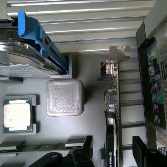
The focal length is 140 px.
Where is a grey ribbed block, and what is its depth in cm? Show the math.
Position in the image: (64, 96)
Edge pixels: (46, 98), (83, 96)
Span in the image = sqrt((83 - 46)^2 + (98 - 96)^2) = 37 px
True span ≈ 2.9 cm
Depth = focal length * true span / span in the image = 140 * 2.9 / 37 = 11.0 cm
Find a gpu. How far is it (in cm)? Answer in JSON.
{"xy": [112, 117], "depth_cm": 17.1}
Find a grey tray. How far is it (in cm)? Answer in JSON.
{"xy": [91, 71], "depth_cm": 25.0}
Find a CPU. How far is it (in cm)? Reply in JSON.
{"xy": [18, 114], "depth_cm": 22.5}
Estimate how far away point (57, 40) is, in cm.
25.8
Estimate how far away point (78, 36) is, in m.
0.260
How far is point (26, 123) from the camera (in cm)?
22.5
